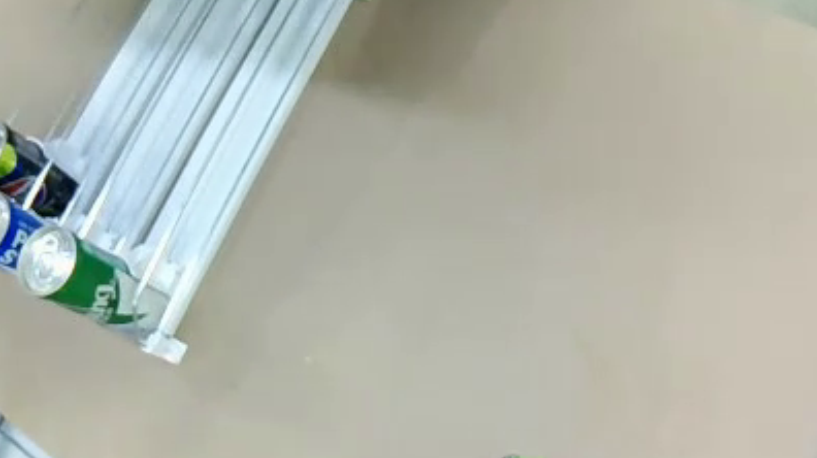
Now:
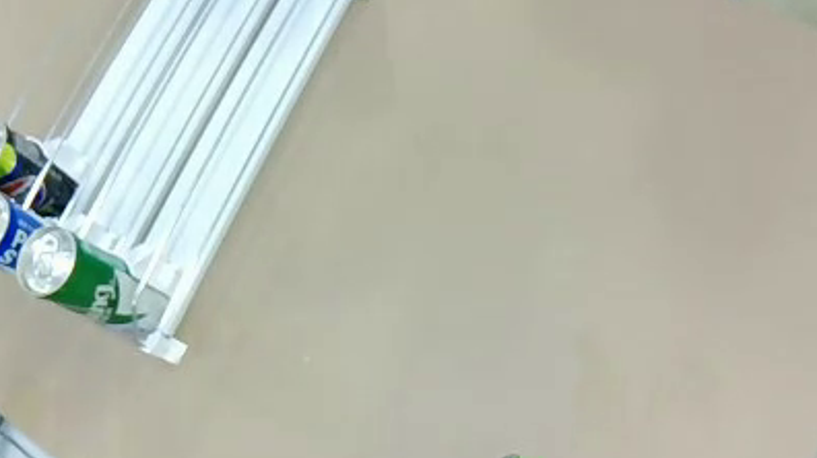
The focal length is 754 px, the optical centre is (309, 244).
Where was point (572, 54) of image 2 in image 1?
[572, 55]
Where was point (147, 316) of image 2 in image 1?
[148, 316]
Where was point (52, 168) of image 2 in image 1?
[53, 168]
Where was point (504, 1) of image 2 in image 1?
[504, 1]
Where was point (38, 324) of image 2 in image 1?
[38, 324]
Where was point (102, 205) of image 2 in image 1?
[102, 205]
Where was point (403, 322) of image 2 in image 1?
[403, 323]
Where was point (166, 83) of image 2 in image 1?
[166, 84]
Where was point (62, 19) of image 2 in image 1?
[63, 20]
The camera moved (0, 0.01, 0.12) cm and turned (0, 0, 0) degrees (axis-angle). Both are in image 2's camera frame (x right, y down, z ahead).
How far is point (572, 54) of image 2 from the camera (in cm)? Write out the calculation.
In image 1: (572, 55)
Lens distortion: too large to triangulate
Estimated depth ≈ 56.9 cm
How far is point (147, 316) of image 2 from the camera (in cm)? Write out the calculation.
In image 1: (148, 316)
Lens distortion: small
Corrected for the turn = (148, 316) rotated by (0, 0, 0) degrees = (148, 316)
Disparity in x = 148 − 147 = 1 px, too small to triangulate
Estimated depth ≈ 59.2 cm
